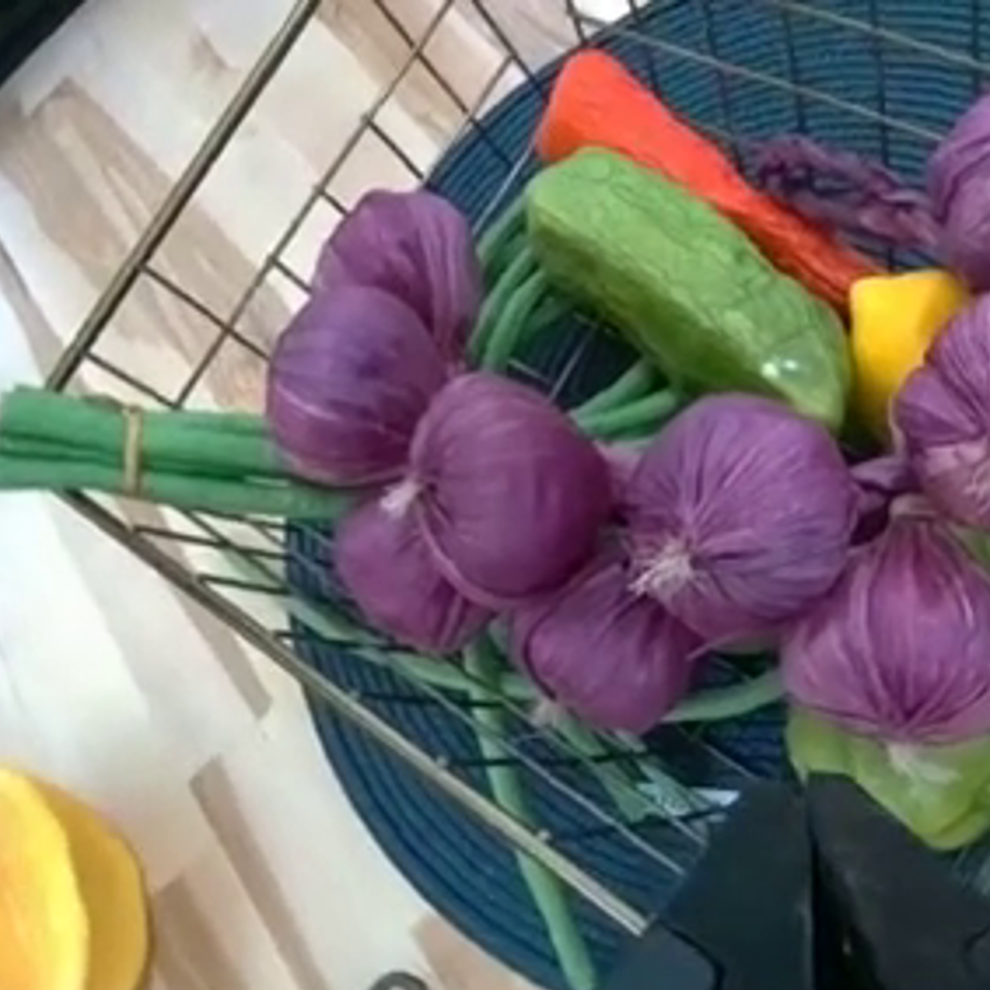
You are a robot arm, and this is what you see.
1. Tell me the width of the cucumber at column 634, row 243 in the real world. Roughly is fine.
4 cm.
2. Next: the carrot at column 603, row 110 or the basket at column 858, row 71, which is closer to the camera?
The carrot.
3. Looking at this photo, what's the depth of the cucumber at column 634, row 243? Roughly is fine.
31 cm.
